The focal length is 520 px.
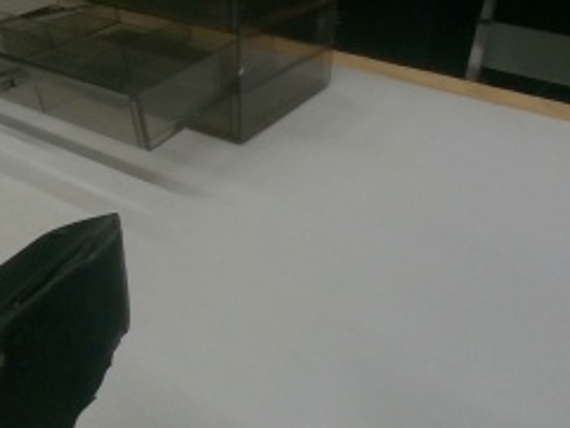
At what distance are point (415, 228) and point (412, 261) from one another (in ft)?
0.09

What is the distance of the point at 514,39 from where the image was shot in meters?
1.71

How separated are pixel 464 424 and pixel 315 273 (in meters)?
0.09

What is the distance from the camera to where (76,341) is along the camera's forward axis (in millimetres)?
72

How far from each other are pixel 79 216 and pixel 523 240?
0.23 metres

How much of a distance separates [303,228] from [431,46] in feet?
5.60

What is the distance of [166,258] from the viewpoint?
0.24m

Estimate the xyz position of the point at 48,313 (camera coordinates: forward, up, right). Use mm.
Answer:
(66, -12, -29)

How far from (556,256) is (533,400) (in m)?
0.10

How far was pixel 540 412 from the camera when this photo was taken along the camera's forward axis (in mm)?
181

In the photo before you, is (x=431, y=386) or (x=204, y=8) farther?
(x=204, y=8)

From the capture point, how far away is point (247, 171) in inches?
12.25

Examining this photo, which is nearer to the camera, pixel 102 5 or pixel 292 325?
pixel 292 325

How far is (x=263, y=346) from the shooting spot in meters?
0.20

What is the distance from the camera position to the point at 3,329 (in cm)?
5.8

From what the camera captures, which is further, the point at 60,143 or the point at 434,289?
the point at 60,143

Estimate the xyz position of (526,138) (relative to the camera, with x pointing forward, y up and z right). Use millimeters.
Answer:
(359, 55, 174)

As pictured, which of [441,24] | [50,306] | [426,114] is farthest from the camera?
[441,24]

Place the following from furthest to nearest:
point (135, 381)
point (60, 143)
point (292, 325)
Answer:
1. point (60, 143)
2. point (292, 325)
3. point (135, 381)

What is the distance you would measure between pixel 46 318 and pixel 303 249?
0.628ft

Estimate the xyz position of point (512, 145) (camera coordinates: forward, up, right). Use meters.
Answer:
(0.349, 0.048, 0.159)

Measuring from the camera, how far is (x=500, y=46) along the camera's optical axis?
5.695 ft

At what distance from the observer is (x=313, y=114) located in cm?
37.8
